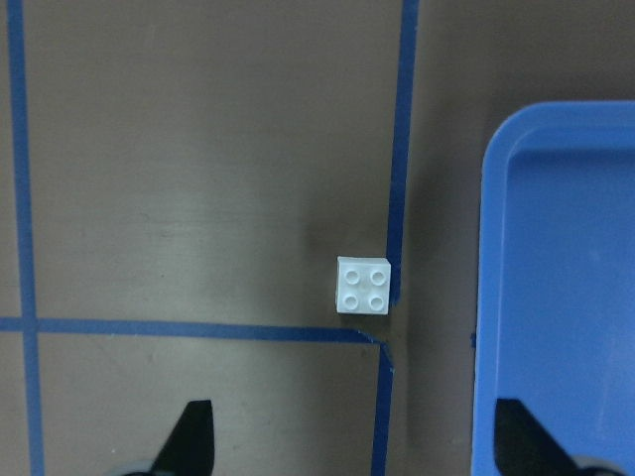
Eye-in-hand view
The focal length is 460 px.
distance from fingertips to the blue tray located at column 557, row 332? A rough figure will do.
About 7 in
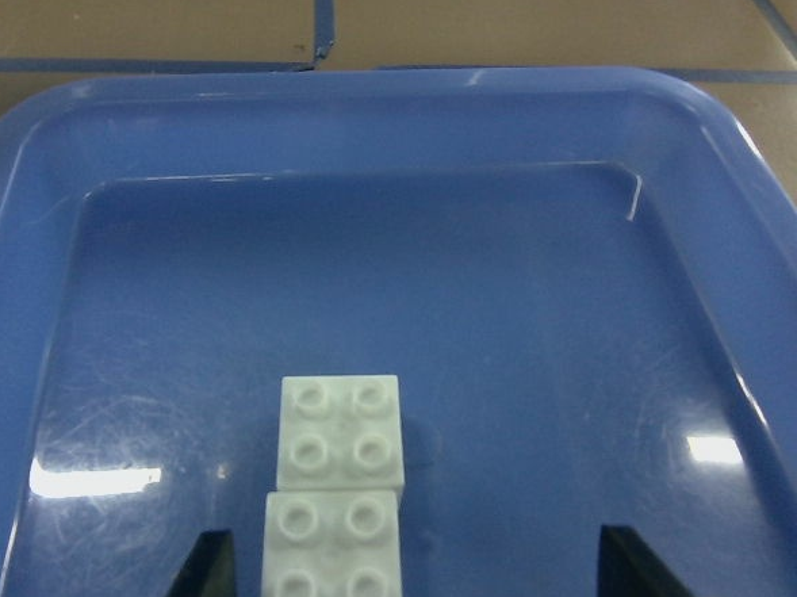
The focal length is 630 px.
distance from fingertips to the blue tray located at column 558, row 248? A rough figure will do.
About 5 in
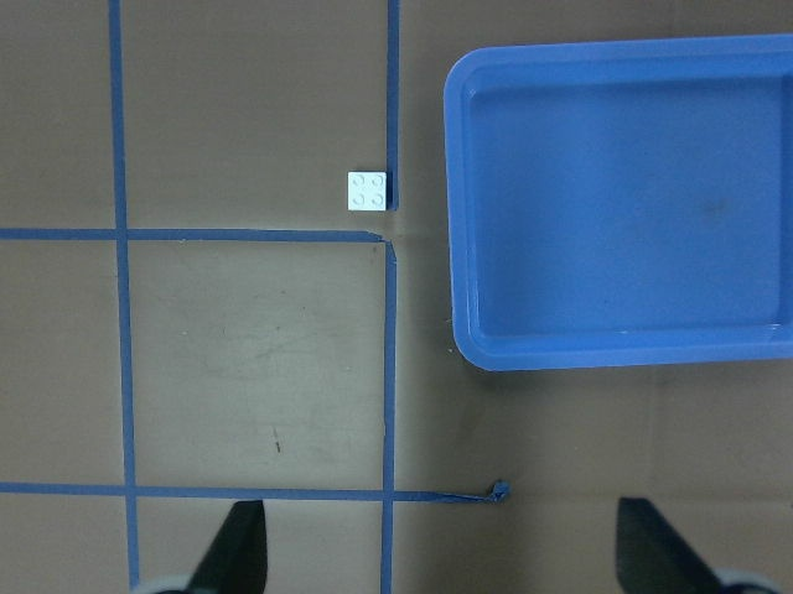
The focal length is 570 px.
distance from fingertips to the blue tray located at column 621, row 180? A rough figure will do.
About 16 in
